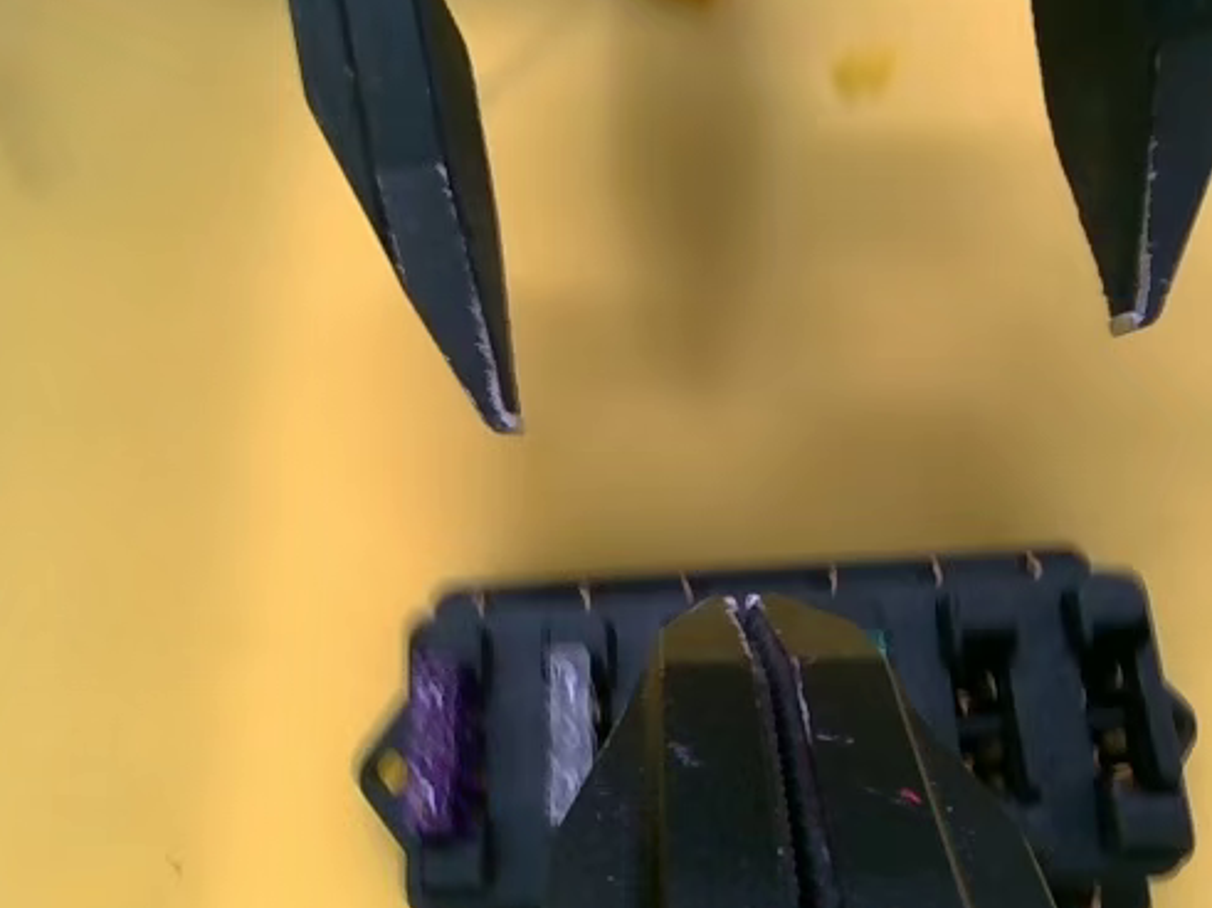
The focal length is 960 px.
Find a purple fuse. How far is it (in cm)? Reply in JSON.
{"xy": [443, 785], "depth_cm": 10.8}
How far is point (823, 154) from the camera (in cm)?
16.4
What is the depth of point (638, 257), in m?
0.16
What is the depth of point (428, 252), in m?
0.10
